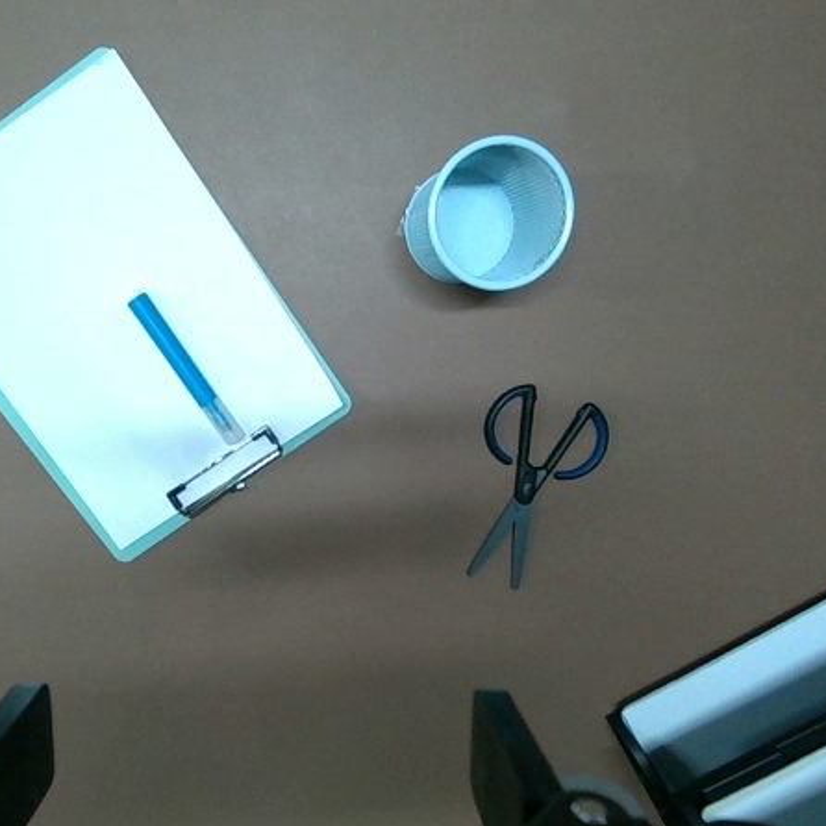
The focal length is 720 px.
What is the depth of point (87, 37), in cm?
49.2
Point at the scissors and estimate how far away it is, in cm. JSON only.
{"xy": [530, 476], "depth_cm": 56.1}
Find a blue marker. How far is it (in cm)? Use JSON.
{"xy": [145, 310], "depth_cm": 51.4}
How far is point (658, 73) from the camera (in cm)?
50.9
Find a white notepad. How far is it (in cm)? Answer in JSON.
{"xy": [75, 208], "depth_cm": 51.2}
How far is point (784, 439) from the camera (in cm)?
56.6
